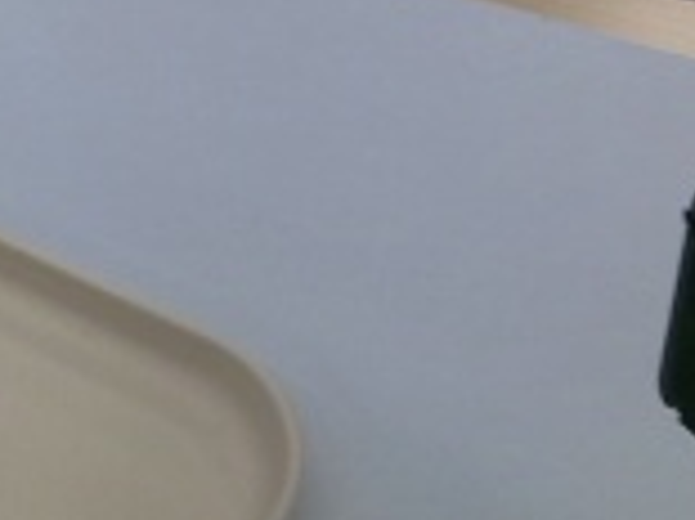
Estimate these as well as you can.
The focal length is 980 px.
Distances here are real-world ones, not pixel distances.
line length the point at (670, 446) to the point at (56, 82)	8.1 inches
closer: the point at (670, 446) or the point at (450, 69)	The point at (670, 446)
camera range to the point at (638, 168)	13.0 inches
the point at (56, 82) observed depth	12.3 inches
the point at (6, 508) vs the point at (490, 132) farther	The point at (490, 132)
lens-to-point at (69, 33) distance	13.2 inches
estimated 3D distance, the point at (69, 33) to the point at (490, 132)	5.9 inches
